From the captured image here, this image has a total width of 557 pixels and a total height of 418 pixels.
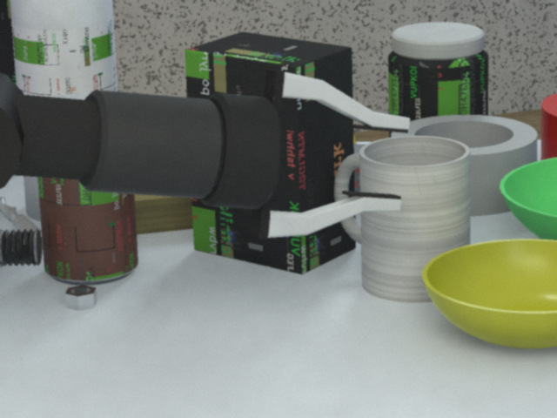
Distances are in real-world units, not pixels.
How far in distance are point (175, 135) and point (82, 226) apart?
19.8 centimetres

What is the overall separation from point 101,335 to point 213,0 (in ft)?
10.378

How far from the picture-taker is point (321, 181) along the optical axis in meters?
1.353

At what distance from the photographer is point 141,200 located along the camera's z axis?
144.0cm

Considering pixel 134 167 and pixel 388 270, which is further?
pixel 388 270

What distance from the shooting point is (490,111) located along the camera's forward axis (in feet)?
15.360

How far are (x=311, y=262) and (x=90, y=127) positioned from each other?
0.882 ft

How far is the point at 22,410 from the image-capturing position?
1.149m

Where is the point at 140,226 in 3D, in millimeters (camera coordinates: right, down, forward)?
(-102, 13, 1446)

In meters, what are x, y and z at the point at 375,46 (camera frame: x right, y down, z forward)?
(0.226, -0.377, 4.535)

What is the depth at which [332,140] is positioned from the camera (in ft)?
4.449

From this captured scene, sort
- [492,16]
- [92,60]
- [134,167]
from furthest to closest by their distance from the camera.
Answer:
[492,16] > [92,60] > [134,167]

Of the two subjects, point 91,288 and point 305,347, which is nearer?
point 305,347

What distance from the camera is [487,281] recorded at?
50.55 inches

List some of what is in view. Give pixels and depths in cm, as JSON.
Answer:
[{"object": "jar", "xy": [438, 70], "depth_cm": 155.4}]

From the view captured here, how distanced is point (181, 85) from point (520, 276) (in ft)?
10.359

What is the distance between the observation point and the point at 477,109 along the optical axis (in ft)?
5.173

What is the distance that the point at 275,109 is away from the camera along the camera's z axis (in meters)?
1.199
